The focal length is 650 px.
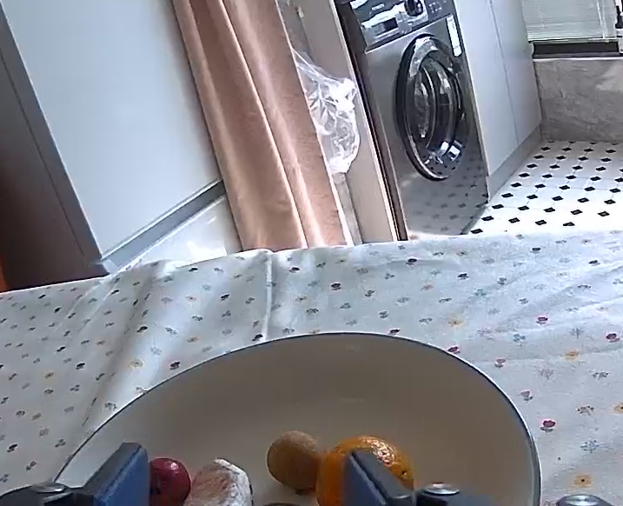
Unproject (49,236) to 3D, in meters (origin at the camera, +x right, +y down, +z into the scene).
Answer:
(-0.477, -0.036, 1.122)

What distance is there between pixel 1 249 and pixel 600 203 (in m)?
1.871

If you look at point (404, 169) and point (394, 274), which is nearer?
point (394, 274)

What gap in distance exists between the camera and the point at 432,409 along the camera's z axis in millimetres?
278

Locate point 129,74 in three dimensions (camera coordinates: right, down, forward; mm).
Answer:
(-324, -330, 1120)

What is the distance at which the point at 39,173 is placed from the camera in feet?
3.470

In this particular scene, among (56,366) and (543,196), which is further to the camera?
(543,196)

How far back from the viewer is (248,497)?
264 mm

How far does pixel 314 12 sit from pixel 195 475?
57.46 inches

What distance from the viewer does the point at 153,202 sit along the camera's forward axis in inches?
46.31

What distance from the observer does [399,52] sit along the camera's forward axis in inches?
69.41

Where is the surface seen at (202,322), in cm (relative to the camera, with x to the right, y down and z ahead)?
(-7.8, 5.0, 46.0)

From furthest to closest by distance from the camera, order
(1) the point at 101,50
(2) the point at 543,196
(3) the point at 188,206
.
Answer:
(2) the point at 543,196 → (3) the point at 188,206 → (1) the point at 101,50

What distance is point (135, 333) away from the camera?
443 millimetres

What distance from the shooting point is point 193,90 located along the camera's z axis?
124.4cm

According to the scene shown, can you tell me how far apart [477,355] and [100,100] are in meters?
0.918

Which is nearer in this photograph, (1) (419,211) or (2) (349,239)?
(2) (349,239)

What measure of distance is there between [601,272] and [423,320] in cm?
12.2

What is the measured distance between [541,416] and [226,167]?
1.071 meters

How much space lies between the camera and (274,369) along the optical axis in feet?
1.068

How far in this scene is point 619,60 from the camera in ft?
7.959

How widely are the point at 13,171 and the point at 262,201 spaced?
508 mm

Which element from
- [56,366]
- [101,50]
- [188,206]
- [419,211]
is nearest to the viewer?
[56,366]
